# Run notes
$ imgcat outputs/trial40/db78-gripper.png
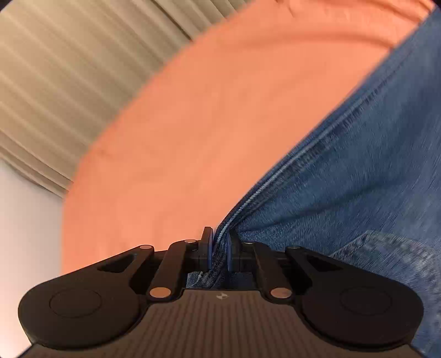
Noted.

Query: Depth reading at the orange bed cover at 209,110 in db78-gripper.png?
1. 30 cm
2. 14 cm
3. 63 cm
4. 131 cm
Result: 1
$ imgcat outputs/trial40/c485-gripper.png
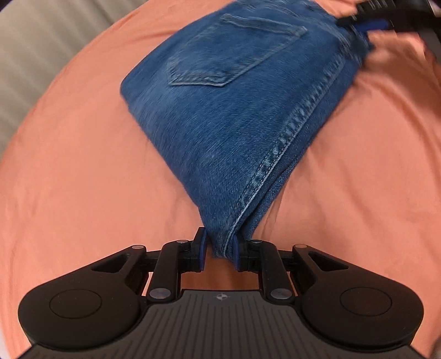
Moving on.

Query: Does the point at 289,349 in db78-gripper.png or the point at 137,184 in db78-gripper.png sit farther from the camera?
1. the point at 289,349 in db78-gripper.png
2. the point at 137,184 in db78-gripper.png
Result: 2
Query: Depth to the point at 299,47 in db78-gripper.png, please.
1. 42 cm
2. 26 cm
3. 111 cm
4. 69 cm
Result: 2
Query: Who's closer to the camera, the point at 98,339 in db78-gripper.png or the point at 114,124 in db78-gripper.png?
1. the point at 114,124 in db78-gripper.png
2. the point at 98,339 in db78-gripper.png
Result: 2
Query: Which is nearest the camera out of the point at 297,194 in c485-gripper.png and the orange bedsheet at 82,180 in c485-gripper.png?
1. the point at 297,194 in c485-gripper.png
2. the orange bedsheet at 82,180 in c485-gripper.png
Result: 1
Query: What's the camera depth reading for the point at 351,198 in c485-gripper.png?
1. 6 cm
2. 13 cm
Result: 2
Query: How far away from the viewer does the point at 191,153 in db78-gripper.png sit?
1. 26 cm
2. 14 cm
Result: 1
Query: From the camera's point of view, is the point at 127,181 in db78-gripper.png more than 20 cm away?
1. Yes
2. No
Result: 1
